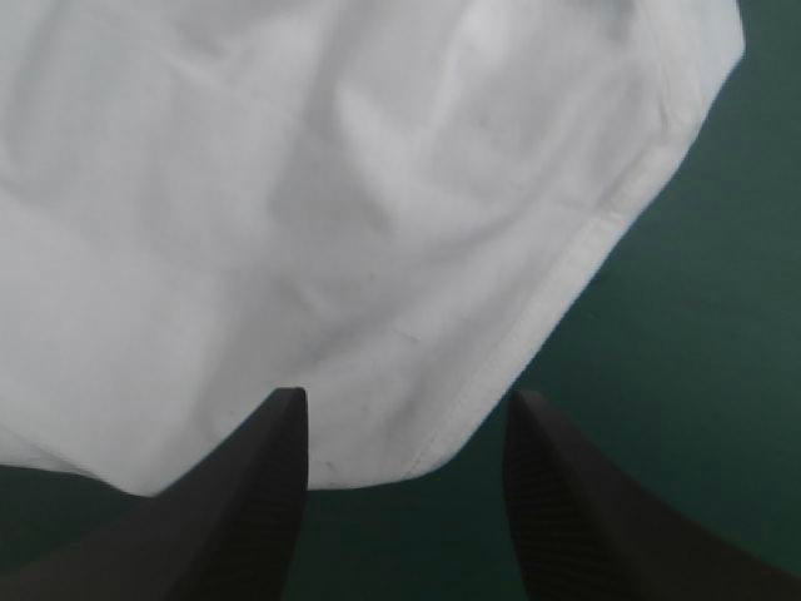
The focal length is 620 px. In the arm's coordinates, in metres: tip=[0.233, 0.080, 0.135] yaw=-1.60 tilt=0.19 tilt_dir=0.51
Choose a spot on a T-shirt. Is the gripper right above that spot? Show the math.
T-shirt: pixel (312, 226)
Spot straight below the gripper: (423, 344)
Gap right in the image ~ -0.033 m
Gap up in the image ~ 0.034 m
Image right, in the arm's axes = (cos(yaw), sin(yaw)) = (cos(-1.60), sin(-1.60)) = (-0.029, -1.000)
Image up, in the arm's axes = (-sin(yaw), cos(yaw)) = (1.000, -0.029)
Move = gap right * image right + gap up * image up = -0.033 * (-0.029, -1.000) + 0.034 * (1.000, -0.029) = (0.035, 0.032) m
Target = tip + move = (0.233, 0.080) + (0.035, 0.032) = (0.268, 0.112) m
Length of the move = sqrt(0.035**2 + 0.032**2) = 0.047 m
Lined up (within 0.02 m)? 0.047 >= 0.02, so no
